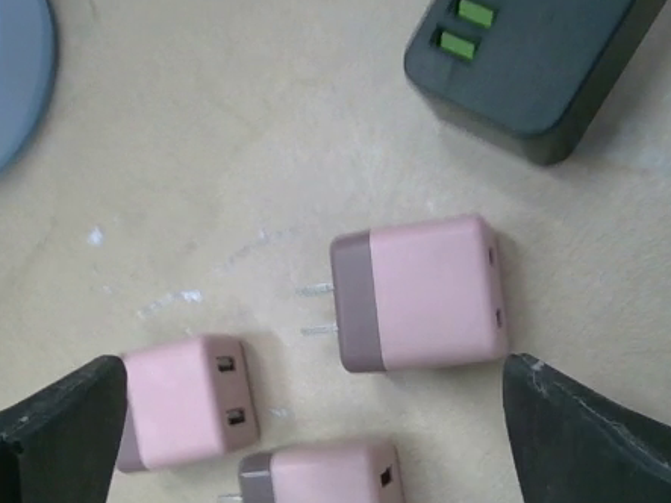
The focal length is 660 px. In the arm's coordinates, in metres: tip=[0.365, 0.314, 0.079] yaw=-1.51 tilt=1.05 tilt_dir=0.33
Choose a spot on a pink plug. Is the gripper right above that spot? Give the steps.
Pink plug: at (190, 411)
Going straight down, the gripper lands at: (378, 366)
Error right in the picture ≈ -0.067 m
Error up in the picture ≈ -0.015 m
Picture right, in the arm's axes = (cos(yaw), sin(yaw)) = (cos(-1.51), sin(-1.51)) = (0.061, -0.998)
Picture up, in the arm's axes = (-sin(yaw), cos(yaw)) = (0.998, 0.061)
Move = error right × picture right + error up × picture up = -0.067 × (0.061, -0.998) + (-0.015) × (0.998, 0.061) = (-0.019, 0.066) m
New position = tip + move = (0.365, 0.314) + (-0.019, 0.066) = (0.346, 0.380) m
Distance to move = √((-0.019)² + 0.066²) = 0.069 m
Lined up (within 0.02 m)? 0.069 ≥ 0.02, so no
